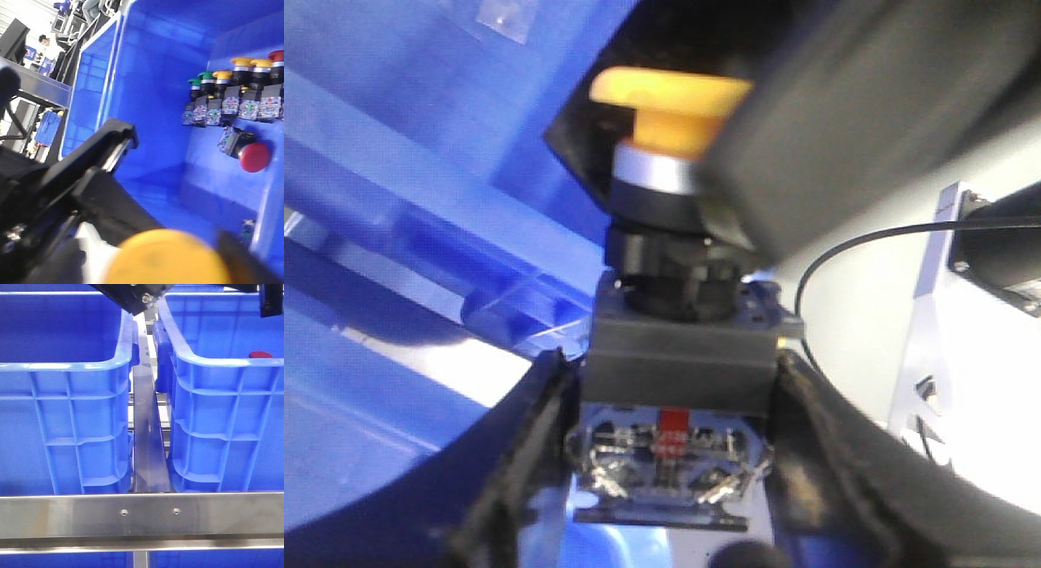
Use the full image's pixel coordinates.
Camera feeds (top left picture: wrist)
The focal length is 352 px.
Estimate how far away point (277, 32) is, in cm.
46.2
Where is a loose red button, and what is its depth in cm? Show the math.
Location: (251, 154)
Edge pixels: (239, 162), (271, 152)
Apparent span = √((271 − 239)² + (162 − 152)²) = 34 px
Actual span ≈ 3.9 cm
Depth = focal length × actual span / apparent span = 352 × 3.9 / 34 = 40.4 cm
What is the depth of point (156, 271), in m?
0.101
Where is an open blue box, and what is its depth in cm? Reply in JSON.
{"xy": [158, 108], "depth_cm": 59.5}
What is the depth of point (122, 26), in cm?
58.3
